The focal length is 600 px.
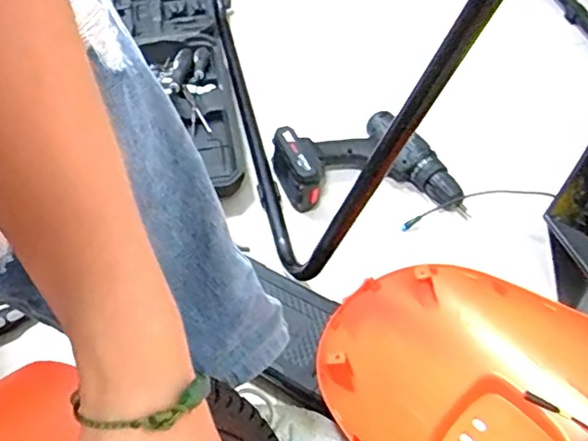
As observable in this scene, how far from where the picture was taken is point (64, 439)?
29.5 centimetres

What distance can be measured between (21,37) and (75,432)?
0.192 metres

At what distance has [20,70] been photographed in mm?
220

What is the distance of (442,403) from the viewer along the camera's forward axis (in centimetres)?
64.3

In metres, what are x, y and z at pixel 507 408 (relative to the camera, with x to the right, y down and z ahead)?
(0.232, 0.204, 0.666)

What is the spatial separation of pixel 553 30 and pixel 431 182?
466 millimetres

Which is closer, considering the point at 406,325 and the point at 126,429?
the point at 126,429

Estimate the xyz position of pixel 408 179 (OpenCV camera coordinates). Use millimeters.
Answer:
(159, -57, 845)

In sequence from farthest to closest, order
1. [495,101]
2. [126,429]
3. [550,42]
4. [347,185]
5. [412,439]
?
[495,101] → [550,42] → [347,185] → [412,439] → [126,429]

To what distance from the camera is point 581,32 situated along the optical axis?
3.406 ft

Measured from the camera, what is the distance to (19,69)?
22.0cm

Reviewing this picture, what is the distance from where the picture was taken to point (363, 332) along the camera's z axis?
0.666 m

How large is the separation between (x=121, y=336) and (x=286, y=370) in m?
0.469

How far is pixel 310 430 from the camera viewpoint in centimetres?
59.6

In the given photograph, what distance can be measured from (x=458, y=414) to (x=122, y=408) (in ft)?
1.684

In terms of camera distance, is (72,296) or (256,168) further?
(256,168)

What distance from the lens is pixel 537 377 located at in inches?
25.39

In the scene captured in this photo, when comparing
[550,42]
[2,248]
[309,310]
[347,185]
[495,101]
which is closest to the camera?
[2,248]

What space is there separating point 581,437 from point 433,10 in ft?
3.541

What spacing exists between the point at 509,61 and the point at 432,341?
71.0 cm

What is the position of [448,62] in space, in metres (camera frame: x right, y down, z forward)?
(0.135, -0.138, 0.534)

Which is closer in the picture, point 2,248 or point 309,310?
point 2,248

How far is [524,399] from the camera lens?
2.141 feet
